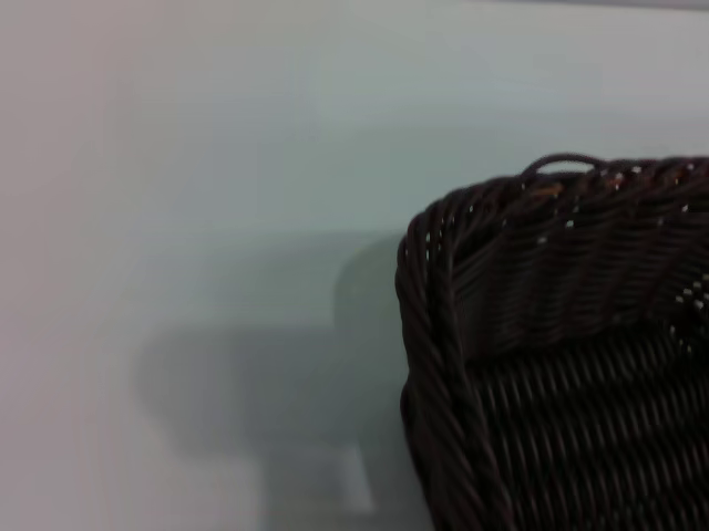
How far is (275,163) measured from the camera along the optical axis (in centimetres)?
37.8

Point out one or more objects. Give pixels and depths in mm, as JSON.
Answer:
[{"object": "brown basket", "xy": [553, 354], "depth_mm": 340}]

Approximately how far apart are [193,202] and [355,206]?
0.286ft

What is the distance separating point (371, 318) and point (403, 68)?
6.86 inches

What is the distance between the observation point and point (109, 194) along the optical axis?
0.35m

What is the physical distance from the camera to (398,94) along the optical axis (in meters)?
0.41

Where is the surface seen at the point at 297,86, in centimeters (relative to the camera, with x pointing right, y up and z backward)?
(-3.0, 10.9, -40.6)

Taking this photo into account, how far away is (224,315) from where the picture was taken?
33.2 cm

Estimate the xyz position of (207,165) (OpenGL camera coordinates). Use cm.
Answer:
(-7.6, 5.7, -37.1)

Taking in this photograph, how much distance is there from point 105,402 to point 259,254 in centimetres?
10.2

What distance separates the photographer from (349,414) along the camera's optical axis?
1.047ft

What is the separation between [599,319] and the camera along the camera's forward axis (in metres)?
0.34

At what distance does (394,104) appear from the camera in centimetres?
41.1

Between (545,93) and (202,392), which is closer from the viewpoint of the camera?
(202,392)

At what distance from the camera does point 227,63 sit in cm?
40.7

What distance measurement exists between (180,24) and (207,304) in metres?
0.19
